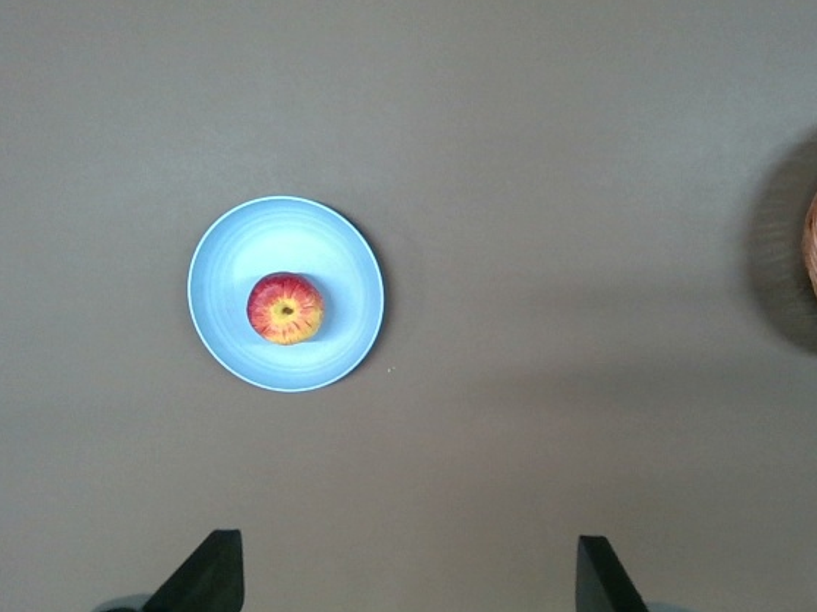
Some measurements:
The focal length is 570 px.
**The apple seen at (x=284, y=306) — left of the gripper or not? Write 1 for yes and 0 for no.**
1

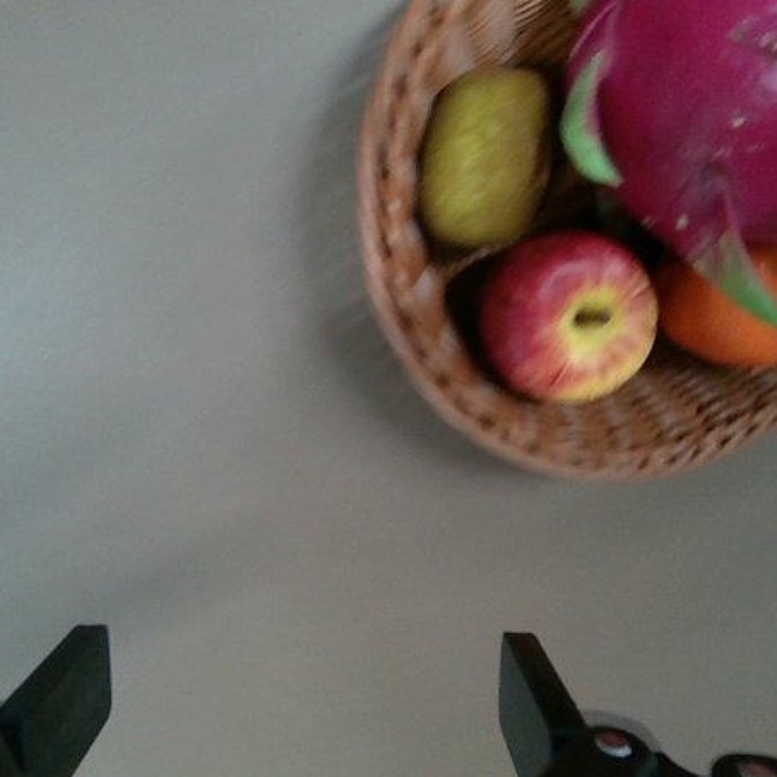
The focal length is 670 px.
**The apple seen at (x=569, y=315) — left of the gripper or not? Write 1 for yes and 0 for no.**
0

